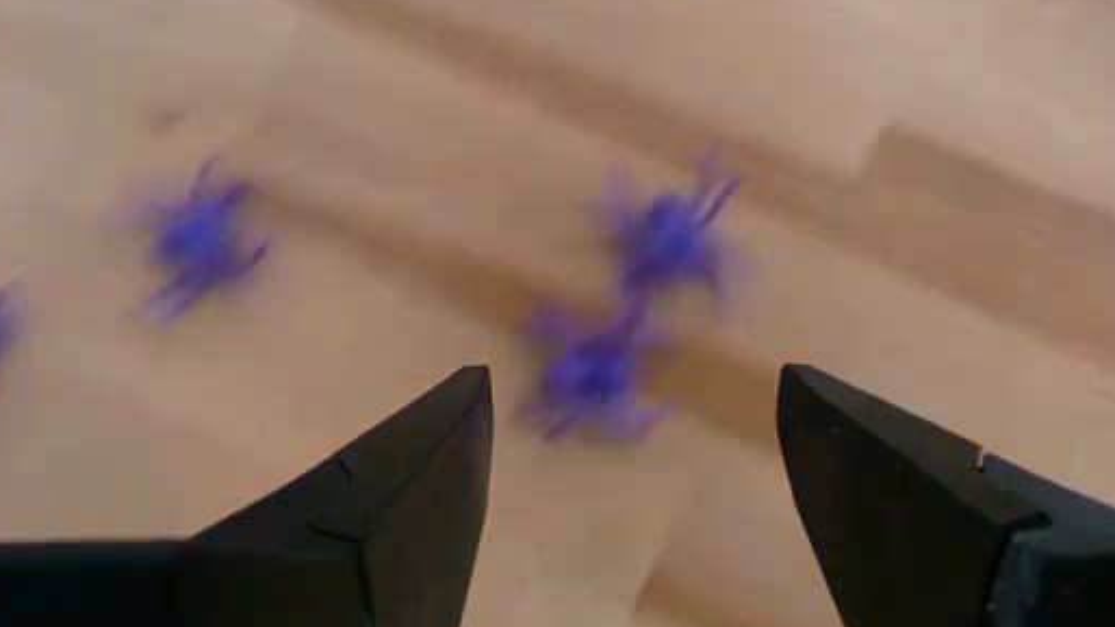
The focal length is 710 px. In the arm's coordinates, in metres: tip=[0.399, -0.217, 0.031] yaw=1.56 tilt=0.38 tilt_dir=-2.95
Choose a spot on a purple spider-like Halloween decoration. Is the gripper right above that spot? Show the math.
Purple spider-like Halloween decoration: at (669, 250)
Going straight down, the gripper lands at: (645, 364)
Error right in the image ≈ 0.005 m
Error up in the image ≈ 0.023 m
Image right, in the arm's axes = (cos(yaw), sin(yaw)) = (cos(1.56), sin(1.56)) = (0.011, 1.000)
Image up, in the arm's axes = (-sin(yaw), cos(yaw)) = (-1.000, 0.011)
Move = error right × image right + error up × image up = 0.005 × (0.011, 1.000) + 0.023 × (-1.000, 0.011) = (-0.023, 0.005) m
Goal = tip + move = (0.399, -0.217) + (-0.023, 0.005) = (0.376, -0.212) m
Length of the move = √((-0.023)² + 0.005²) = 0.024 m
Lined up (within 0.02 m)? 0.024 ≥ 0.02, so no
